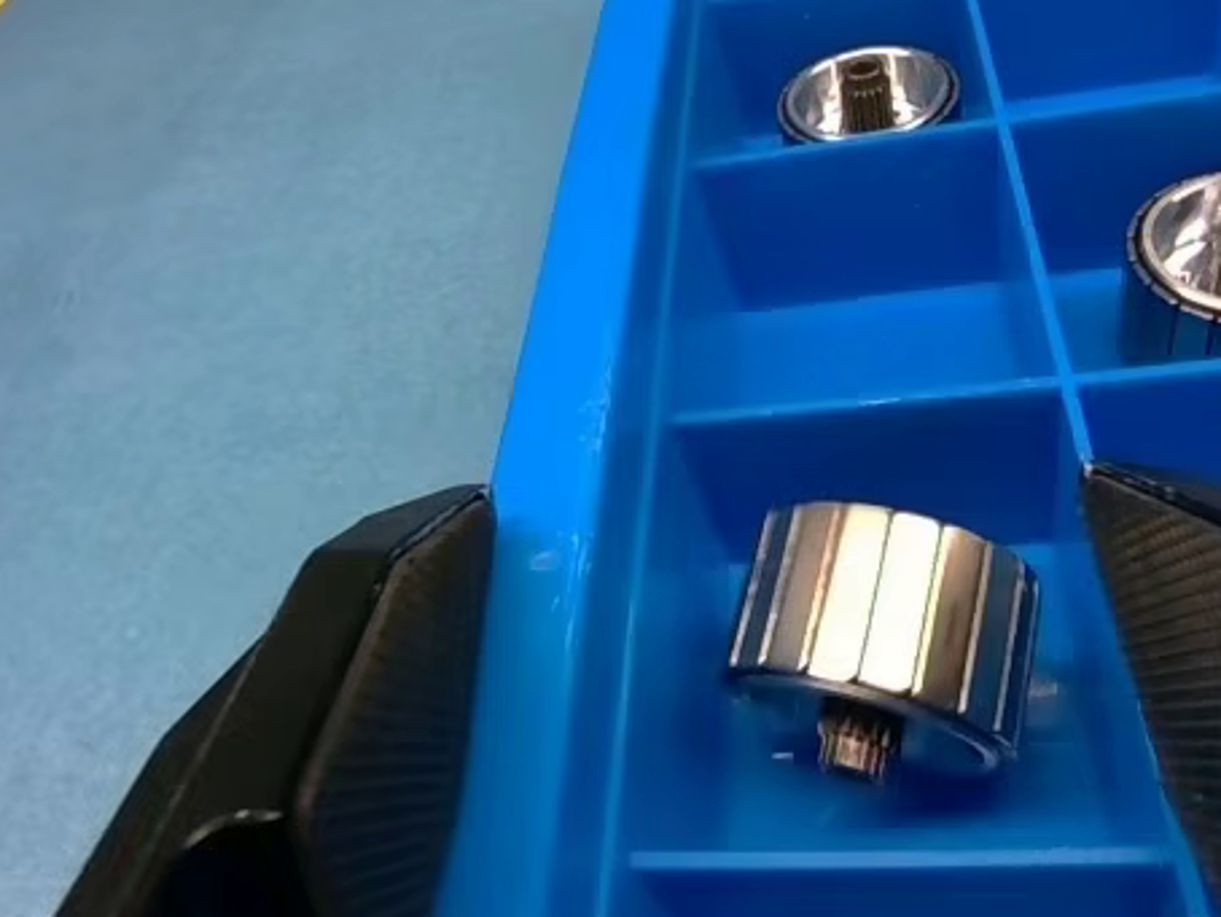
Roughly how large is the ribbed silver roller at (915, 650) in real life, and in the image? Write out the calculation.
True size ~ 3.2 cm
Edges: (740, 616), (1028, 673)
Size in the image = sqrt((1028 - 740)**2 + (673 - 616)**2) = 294 px
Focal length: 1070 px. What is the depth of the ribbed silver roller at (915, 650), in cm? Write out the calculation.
Distance = focal length * true size / size in the image = 1070 * 3.2 / 294 = 11.6 cm
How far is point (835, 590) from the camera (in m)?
0.116
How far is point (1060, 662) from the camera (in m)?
0.136
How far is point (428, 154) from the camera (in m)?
0.300
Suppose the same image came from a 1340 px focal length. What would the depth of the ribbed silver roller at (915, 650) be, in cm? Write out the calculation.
Distance = focal length * true size / size in the image = 1340 * 3.2 / 294 = 14.6 cm
